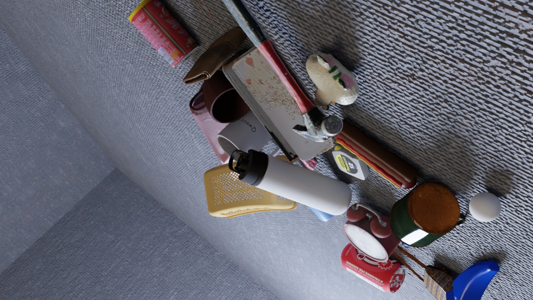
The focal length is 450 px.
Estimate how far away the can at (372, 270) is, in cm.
104.7
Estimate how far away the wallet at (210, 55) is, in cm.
76.5
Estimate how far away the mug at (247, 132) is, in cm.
91.3
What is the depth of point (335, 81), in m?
0.601
